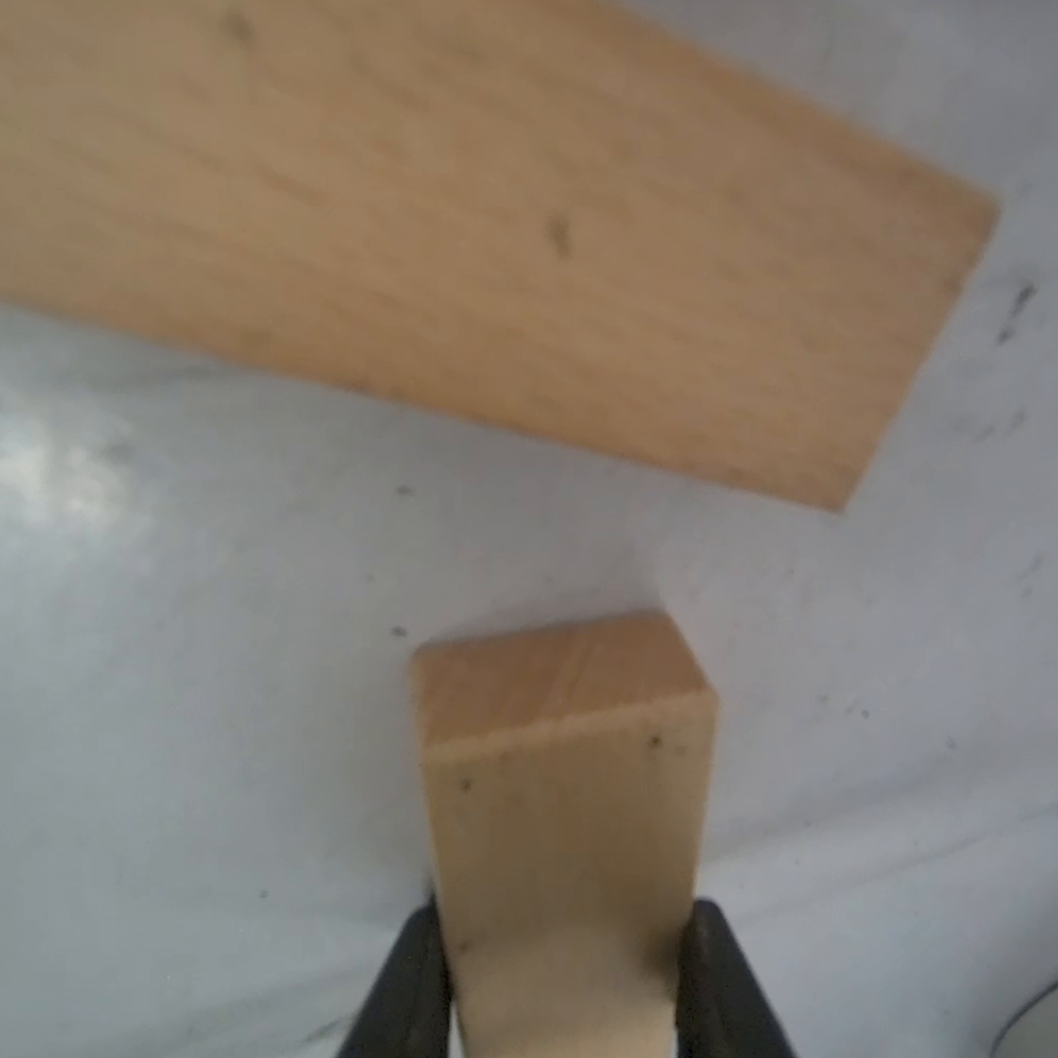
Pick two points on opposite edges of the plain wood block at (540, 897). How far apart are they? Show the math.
Real size ~ 2.9 cm
Edges: (440, 910), (694, 878)
Size in pixels = sqrt((694 - 440)**2 + (910 - 878)**2) = 256 px
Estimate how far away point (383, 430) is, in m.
0.062
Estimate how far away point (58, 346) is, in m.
0.053
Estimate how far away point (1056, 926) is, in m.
0.147
